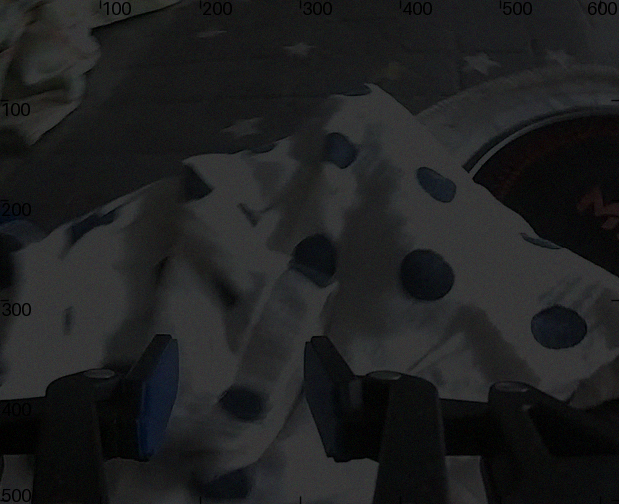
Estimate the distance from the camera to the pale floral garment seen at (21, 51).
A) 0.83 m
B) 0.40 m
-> B
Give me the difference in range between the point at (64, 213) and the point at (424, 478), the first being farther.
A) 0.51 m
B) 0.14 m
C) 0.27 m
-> C
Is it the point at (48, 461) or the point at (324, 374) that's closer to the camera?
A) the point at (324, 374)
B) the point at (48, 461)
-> B
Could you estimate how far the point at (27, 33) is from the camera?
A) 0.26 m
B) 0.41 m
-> B
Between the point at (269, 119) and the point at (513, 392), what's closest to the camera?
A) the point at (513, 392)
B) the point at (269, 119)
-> A
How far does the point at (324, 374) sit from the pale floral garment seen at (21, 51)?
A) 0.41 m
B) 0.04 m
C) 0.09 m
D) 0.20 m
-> A
